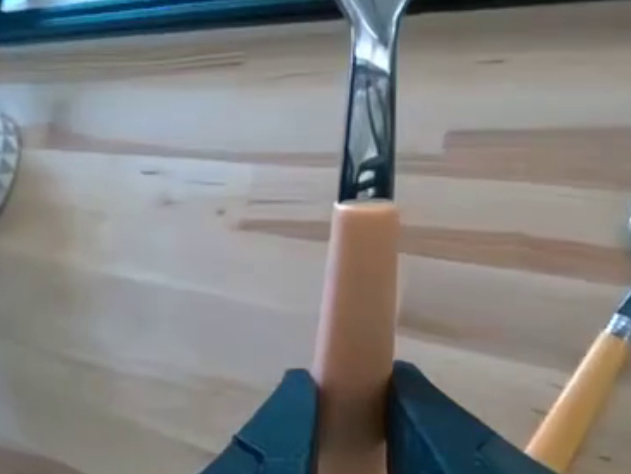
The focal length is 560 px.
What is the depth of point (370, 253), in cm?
10.1
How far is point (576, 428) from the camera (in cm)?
24.7
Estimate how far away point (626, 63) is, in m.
0.268
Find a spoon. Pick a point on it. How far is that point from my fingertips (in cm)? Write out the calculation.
Where the fingertips would meet: pixel (345, 391), depth ≈ 10.9 cm
Spoon: pixel (353, 360), depth ≈ 10.2 cm
Ahead = object depth − fingertip depth = 10.2 − 10.9 = -0.7 cm
Right of the fingertips ≈ 0.1 cm
Down from the fingertips ≈ -0.7 cm
Total distance = √(ahead² + right² + down²) = √((-0.7)² + 0.1² + (-0.7)²) = 1.0 cm
